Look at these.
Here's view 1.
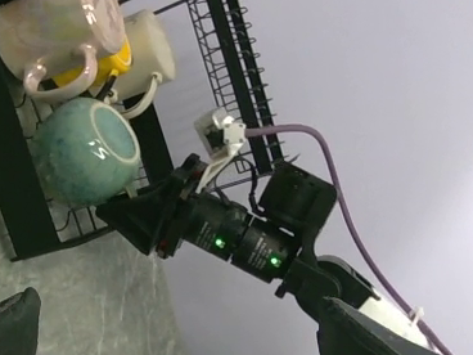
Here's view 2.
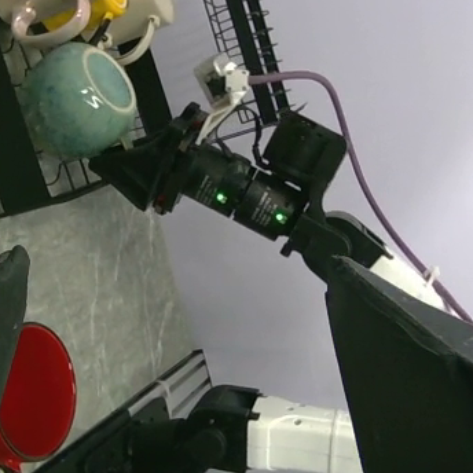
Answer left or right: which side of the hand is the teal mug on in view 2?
left

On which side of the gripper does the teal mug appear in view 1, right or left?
left

